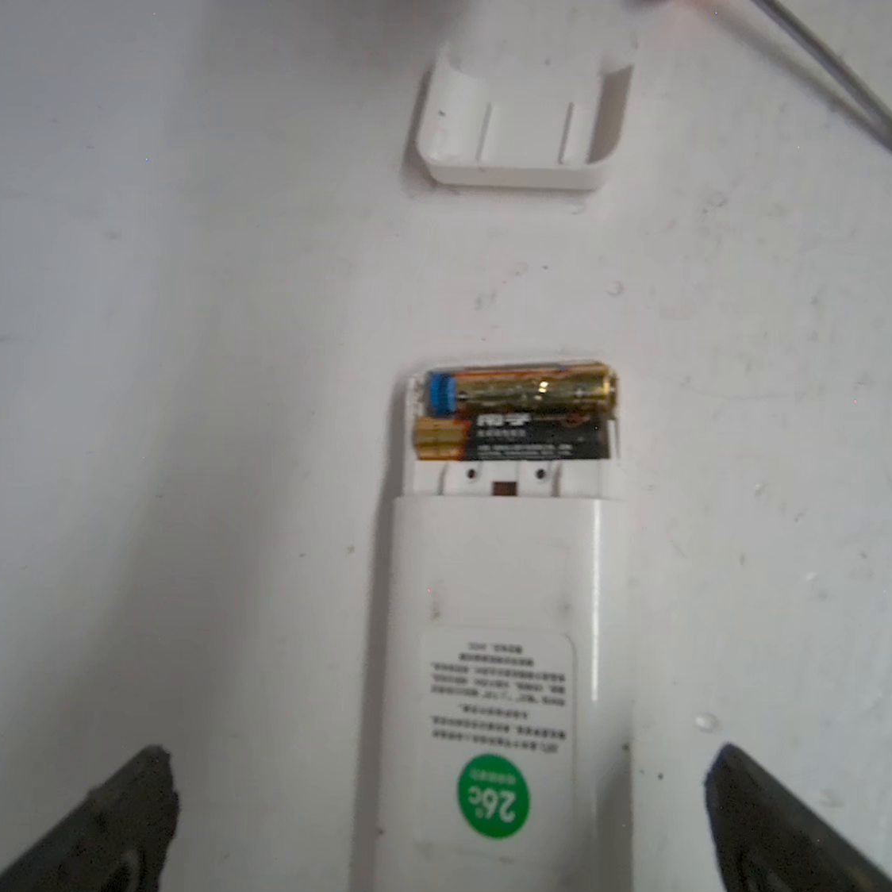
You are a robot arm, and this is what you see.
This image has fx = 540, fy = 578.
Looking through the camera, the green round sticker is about 0.11 m away.
